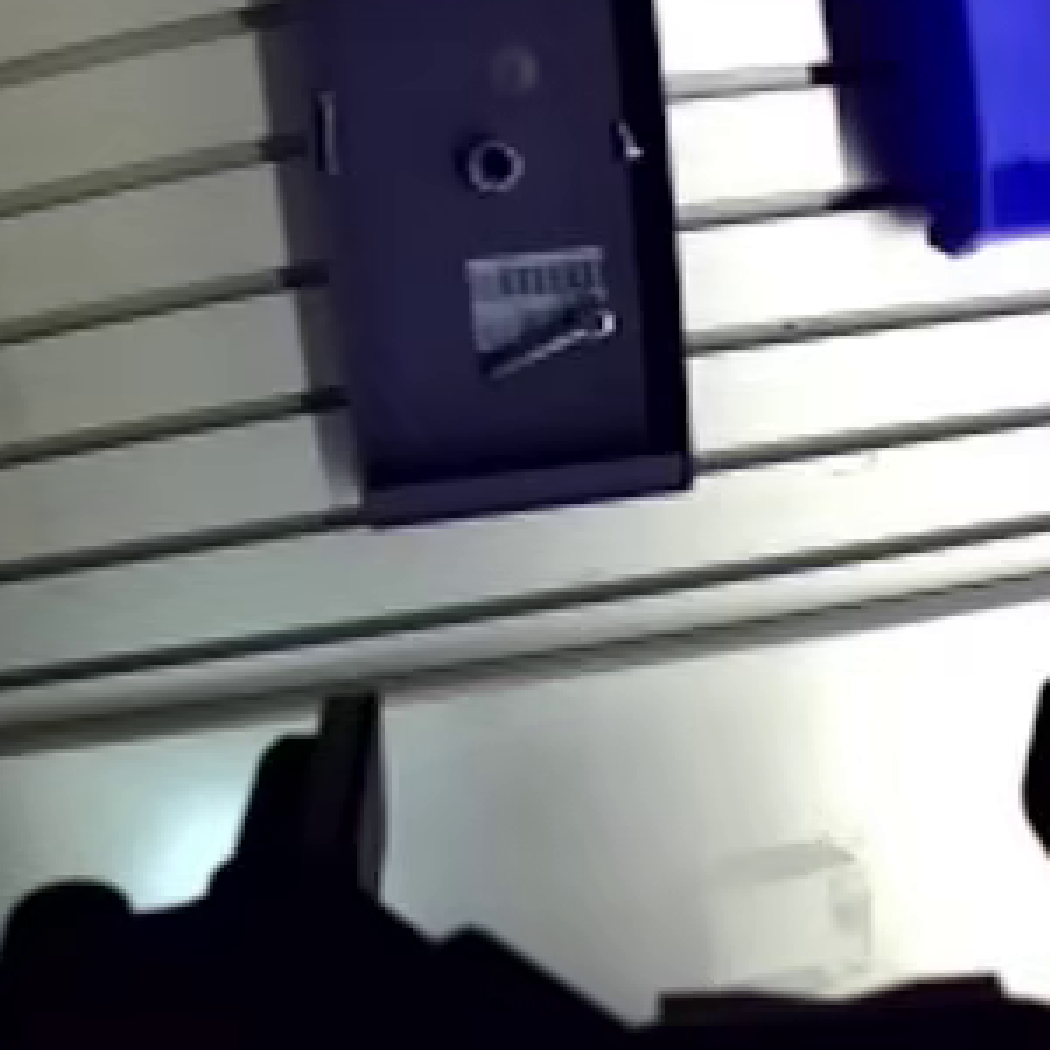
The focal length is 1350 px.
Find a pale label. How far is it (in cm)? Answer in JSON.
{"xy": [523, 281], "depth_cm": 49.6}
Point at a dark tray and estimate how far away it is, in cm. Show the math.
Pixel: (400, 397)
Opposite edges: (311, 245), (674, 211)
Apparent size = √((674 - 311)² + (245 - 211)²) = 365 px
Actual size ≈ 13.1 cm
Distance = focal length × actual size / apparent size = 1350 × 13.1 / 365 = 48.5 cm
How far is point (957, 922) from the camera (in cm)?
62.5
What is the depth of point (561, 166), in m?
0.479
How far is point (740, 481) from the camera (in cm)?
53.7
